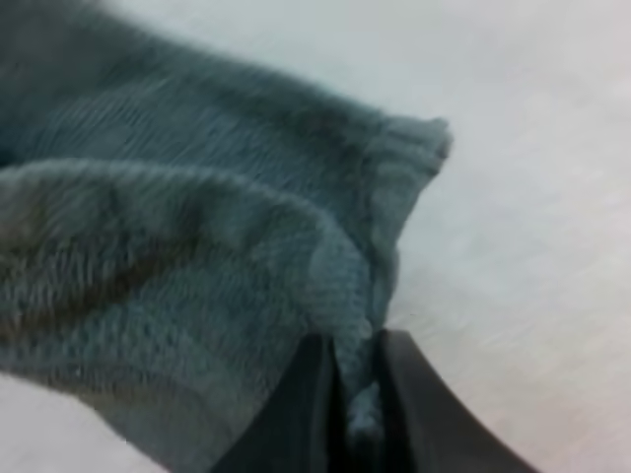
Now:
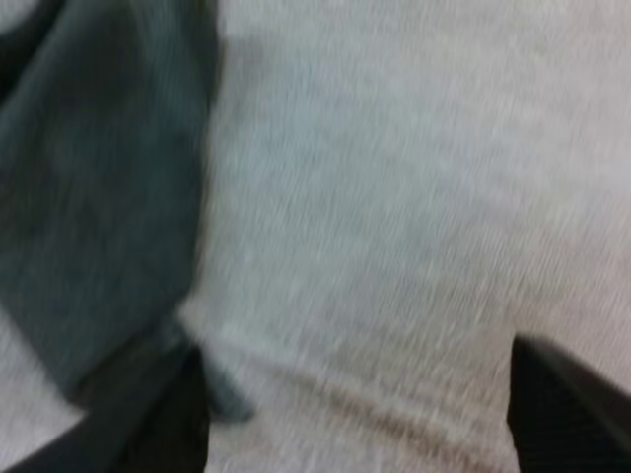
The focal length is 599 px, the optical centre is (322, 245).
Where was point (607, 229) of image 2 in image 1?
out of view
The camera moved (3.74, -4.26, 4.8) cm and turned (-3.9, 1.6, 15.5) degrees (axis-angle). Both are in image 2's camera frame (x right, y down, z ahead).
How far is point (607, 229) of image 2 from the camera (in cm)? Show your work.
Same point in image 1: out of view, so can't triangulate
Depth by eye: about 34.5 cm
